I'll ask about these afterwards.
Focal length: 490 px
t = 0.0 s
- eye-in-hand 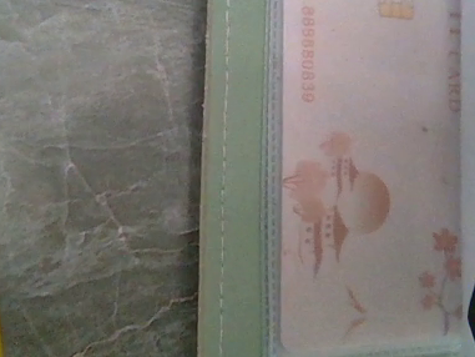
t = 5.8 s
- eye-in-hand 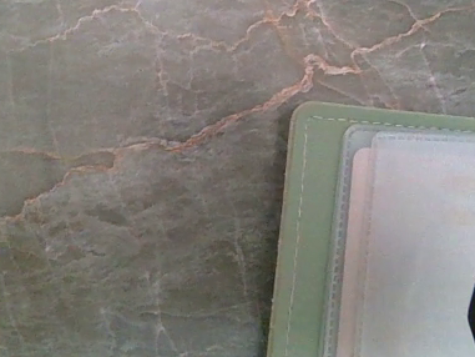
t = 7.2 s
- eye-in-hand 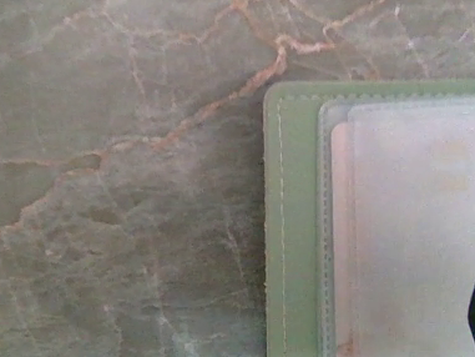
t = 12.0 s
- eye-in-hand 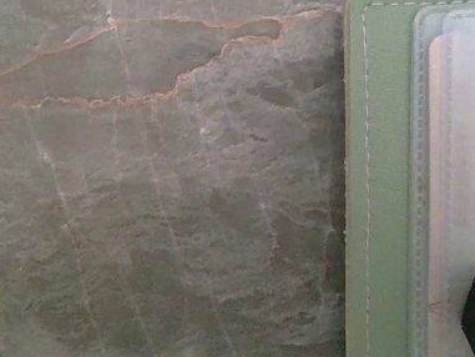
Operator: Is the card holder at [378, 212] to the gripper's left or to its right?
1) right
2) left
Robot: 1
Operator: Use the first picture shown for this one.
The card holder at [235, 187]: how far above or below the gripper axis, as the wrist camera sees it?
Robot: 17 mm up
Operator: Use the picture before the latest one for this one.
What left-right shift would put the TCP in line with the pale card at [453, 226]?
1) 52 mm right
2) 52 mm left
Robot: 1
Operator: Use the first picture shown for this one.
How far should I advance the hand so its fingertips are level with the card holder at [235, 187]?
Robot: 11 mm
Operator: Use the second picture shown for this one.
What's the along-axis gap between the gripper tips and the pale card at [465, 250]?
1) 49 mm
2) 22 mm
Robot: 2
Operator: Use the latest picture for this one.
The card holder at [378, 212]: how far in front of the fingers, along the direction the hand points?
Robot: 9 mm
